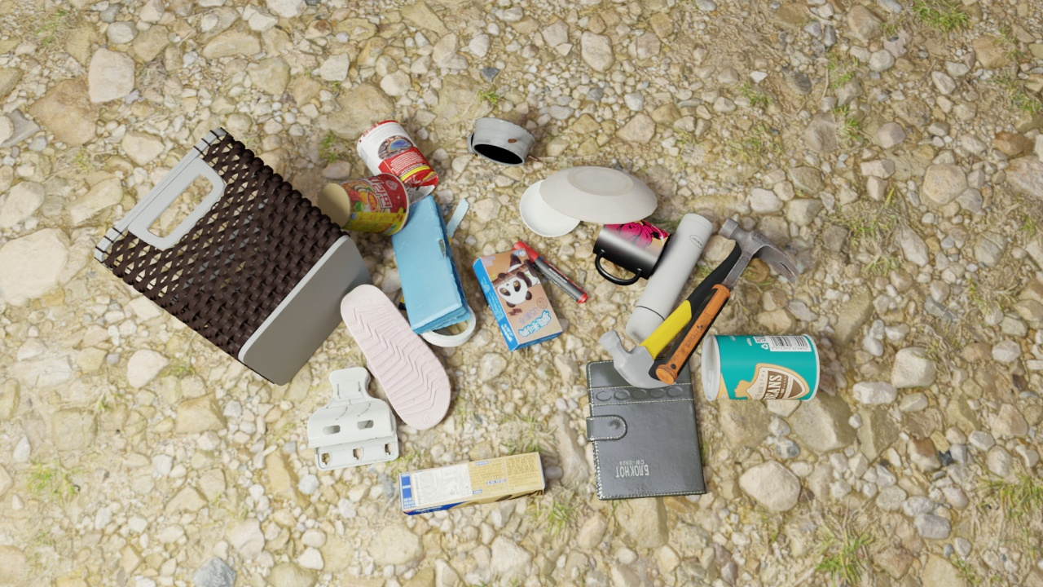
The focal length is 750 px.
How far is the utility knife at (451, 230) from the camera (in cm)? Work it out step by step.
Opposite edges: (466, 200), (403, 309)
True span across the view ≈ 20.7 cm
Apparent span = sqrt((466 - 403)^2 + (309 - 200)^2) = 126 px
Depth = focal length * true span / apparent span = 750 * 20.7 / 126 = 123.2 cm
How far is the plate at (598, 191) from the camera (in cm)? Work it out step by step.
Opposite edges: (540, 186), (657, 203)
True span across the view ≈ 18.7 cm
Apparent span = sqrt((657 - 540)^2 + (203 - 186)^2) = 118 px
Depth = focal length * true span / apparent span = 750 * 18.7 / 118 = 118.9 cm
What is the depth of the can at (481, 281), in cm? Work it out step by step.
Opposite edges: (473, 262), (488, 303)
True span across the view ≈ 6.8 cm
Apparent span = sqrt((488 - 473)^2 + (303 - 262)^2) = 44 px
Depth = focal length * true span / apparent span = 750 * 6.8 / 44 = 115.9 cm
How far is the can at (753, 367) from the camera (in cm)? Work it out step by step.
Opposite edges: (701, 367), (820, 368)
True span across the view ≈ 17.6 cm
Apparent span = sqrt((820 - 701)^2 + (368 - 367)^2) = 119 px
Depth = focal length * true span / apparent span = 750 * 17.6 / 119 = 110.9 cm
